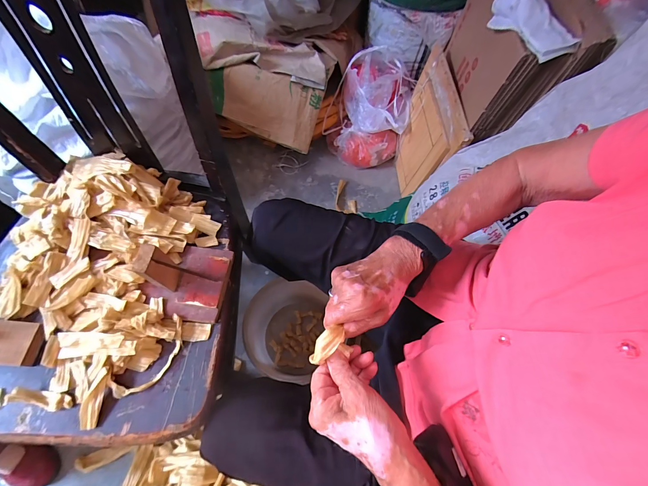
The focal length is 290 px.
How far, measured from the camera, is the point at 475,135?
29.37 inches

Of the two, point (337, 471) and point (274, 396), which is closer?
point (337, 471)

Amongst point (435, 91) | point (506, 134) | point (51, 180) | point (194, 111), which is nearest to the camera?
point (194, 111)

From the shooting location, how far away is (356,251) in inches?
16.90

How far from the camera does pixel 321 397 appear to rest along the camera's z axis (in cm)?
27.3

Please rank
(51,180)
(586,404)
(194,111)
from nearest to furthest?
(586,404) → (194,111) → (51,180)

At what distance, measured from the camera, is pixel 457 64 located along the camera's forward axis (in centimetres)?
82.8

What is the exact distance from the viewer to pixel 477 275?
14.30 inches

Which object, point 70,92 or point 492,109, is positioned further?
point 492,109

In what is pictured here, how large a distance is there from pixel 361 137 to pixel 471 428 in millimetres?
913

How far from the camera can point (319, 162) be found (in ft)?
3.54

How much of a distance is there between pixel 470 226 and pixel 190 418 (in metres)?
0.45

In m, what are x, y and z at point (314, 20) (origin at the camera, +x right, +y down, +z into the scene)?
(-0.027, -0.653, 0.847)

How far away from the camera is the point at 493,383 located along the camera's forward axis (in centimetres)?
25.8

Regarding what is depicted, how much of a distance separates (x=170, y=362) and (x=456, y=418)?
14.93 inches

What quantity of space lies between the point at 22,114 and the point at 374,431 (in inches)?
37.73

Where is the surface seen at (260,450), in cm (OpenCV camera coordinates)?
(-8.2, 26.9, 37.5)

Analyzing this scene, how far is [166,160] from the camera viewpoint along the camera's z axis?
0.84 m

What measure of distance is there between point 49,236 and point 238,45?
0.72m

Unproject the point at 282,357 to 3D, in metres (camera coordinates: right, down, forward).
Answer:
(-0.115, 0.315, 0.791)

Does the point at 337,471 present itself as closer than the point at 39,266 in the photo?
Yes

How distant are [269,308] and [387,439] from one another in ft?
1.89

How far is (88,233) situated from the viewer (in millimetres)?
459
